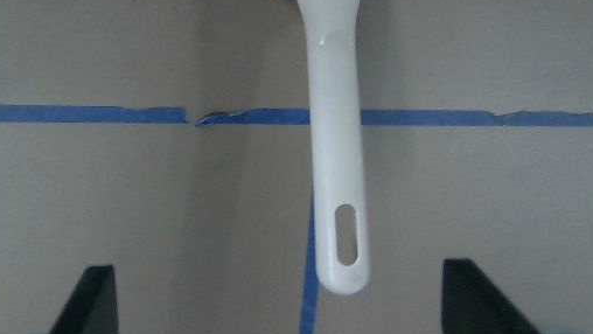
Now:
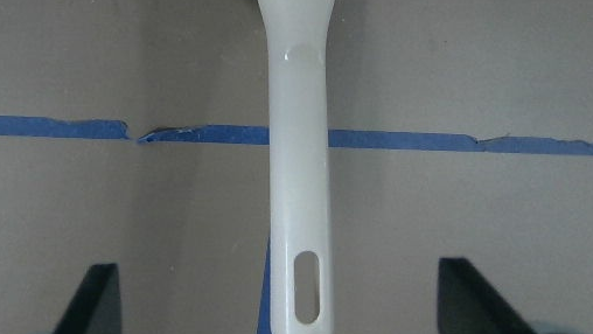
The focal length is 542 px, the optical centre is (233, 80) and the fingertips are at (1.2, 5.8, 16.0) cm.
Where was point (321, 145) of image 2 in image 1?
[355, 118]
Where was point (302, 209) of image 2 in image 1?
[341, 170]
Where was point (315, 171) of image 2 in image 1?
[351, 138]
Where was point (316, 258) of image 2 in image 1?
[354, 211]
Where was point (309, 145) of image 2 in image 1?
[345, 118]
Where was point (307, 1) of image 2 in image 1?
out of view
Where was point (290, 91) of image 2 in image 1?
[326, 72]
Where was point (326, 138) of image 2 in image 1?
[359, 114]
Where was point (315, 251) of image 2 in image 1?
[353, 204]
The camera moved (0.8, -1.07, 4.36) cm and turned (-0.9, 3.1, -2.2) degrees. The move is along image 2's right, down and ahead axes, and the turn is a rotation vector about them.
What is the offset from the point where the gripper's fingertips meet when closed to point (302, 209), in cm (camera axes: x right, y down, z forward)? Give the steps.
Same point in image 1: (341, 170)
Lens distortion: small
Without the rotation = (341, 170) rotated by (0.9, -3.1, 2.2) degrees = (307, 164)
Parallax in y = 164 − 209 = -45 px
Pixels from centre = 164 − 80 = 84 px
Depth = (focal length × move down − pixels from centre × move ahead) ÷ parallax = (542 × (-1.07) − 84 × 4.36) ÷ (-45) = (-579.94 − 366.24) ÷ (-45) = -946.18 ÷ (-45) = 21.0 cm
Right of the camera = (x − centre x) × depth ÷ focal length = (302 − 233) × 21.0 ÷ 542 = 2.7 cm
Down from the camera = (y − centre y) × depth ÷ focal length = (209 − 80) × 21.0 ÷ 542 = 5.0 cm
From the fingertips = (right, down, depth) − fingertips = (2.7, 5.0, 21.0) − (1.2, 5.8, 16.0) = (1.5, -0.8, 5.0) cm
Between the fingers? no
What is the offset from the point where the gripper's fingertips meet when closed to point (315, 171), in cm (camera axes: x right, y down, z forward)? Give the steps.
Same point in image 1: (351, 138)
Lens distortion: small
Without the rotation = (351, 138) rotated by (0.9, -3.1, 2.2) degrees = (318, 133)
Parallax in y = 133 − 171 = -38 px
Pixels from centre = 133 − 80 = 53 px
Depth = (focal length × move down − pixels from centre × move ahead) ÷ parallax = (542 × (-1.07) − 53 × 4.36) ÷ (-38) = (-579.94 − 231.08) ÷ (-38) = -811.02 ÷ (-38) = 21.3 cm
Right of the camera = (x − centre x) × depth ÷ focal length = (315 − 233) × 21.3 ÷ 542 = 3.2 cm
Down from the camera = (y − centre y) × depth ÷ focal length = (171 − 80) × 21.3 ÷ 542 = 3.6 cm
From the fingertips = (right, down, depth) − fingertips = (3.2, 3.6, 21.3) − (1.2, 5.8, 16.0) = (2.0, -2.2, 5.3) cm
Between the fingers? no
